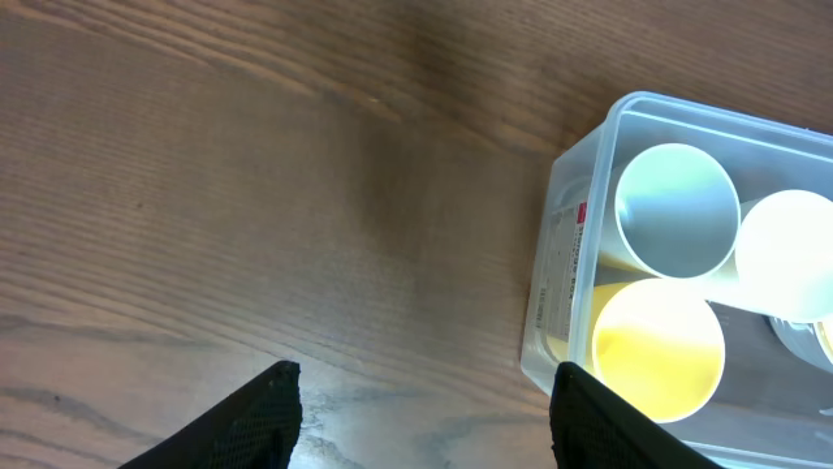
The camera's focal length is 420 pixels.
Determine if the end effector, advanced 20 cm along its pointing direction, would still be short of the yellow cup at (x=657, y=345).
Nope
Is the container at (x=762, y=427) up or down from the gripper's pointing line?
Down
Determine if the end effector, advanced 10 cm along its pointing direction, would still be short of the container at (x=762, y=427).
Yep
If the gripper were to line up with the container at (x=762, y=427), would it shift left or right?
Right
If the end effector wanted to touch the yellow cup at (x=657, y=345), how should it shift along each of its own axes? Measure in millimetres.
Right: 139 mm, down: 92 mm, forward: 120 mm
